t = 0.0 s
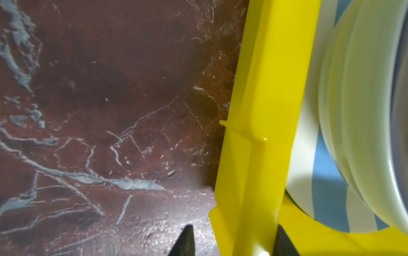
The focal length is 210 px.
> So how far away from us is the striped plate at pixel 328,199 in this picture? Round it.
6 inches.
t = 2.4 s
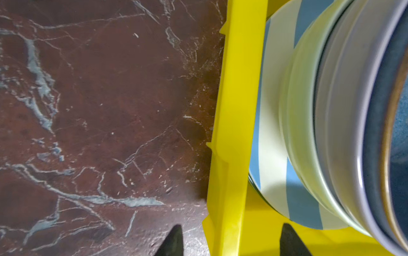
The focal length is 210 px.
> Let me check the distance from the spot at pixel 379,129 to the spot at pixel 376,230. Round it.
Looks like 2 inches.
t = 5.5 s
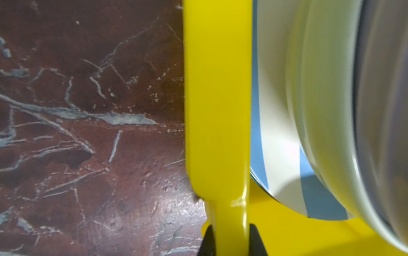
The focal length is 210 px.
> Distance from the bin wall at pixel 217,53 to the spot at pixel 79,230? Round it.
Somewhere around 6 inches.
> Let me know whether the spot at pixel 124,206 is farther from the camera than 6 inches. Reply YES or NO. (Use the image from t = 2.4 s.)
YES
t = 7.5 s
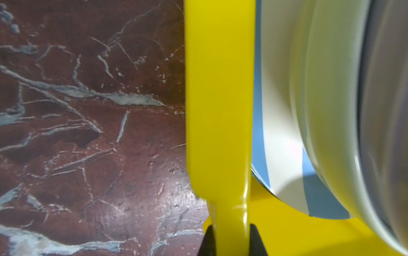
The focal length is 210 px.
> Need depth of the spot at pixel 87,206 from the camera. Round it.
7 inches, roughly.
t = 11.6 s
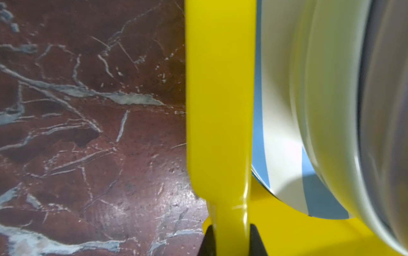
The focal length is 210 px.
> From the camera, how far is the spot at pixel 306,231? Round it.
It's 5 inches away.
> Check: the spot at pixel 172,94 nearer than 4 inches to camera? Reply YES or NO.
NO
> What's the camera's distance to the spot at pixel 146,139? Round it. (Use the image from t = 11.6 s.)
6 inches from the camera.
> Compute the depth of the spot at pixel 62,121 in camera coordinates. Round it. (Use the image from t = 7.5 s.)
The camera is 6 inches from the spot at pixel 62,121.
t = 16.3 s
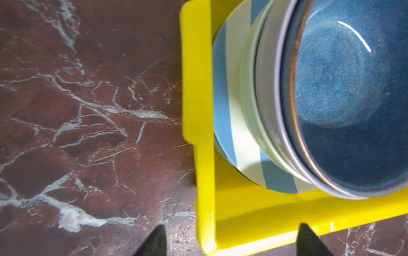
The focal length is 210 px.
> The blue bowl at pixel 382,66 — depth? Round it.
6 inches from the camera.
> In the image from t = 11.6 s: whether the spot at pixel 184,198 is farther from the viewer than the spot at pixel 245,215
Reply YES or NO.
YES
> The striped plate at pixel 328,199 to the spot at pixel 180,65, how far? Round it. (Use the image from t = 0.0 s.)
Roughly 6 inches.
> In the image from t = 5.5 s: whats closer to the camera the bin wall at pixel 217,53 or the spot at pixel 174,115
The closer one is the bin wall at pixel 217,53.
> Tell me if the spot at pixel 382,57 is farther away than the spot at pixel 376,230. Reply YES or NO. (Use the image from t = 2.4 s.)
NO
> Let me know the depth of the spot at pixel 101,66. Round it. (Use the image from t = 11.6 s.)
Close to 6 inches.
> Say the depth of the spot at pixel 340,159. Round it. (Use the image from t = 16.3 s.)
I'd say 6 inches.
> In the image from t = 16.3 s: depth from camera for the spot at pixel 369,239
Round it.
The depth is 12 inches.
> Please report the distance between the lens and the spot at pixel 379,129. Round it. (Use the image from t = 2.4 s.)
Maybe 3 inches.
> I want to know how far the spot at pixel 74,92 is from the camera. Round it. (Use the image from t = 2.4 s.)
I'd estimate 7 inches.
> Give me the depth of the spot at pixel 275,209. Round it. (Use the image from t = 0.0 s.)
About 3 inches from the camera.
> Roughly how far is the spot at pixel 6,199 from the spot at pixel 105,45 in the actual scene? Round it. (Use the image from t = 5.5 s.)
4 inches or so.
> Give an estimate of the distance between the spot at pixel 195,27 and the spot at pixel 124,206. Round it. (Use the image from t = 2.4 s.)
Close to 6 inches.
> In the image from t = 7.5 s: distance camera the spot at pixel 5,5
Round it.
Looks like 5 inches.
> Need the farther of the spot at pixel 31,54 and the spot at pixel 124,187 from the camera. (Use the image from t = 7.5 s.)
The spot at pixel 124,187 is further.
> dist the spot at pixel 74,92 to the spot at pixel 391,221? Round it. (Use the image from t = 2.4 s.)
Straight line: 9 inches.
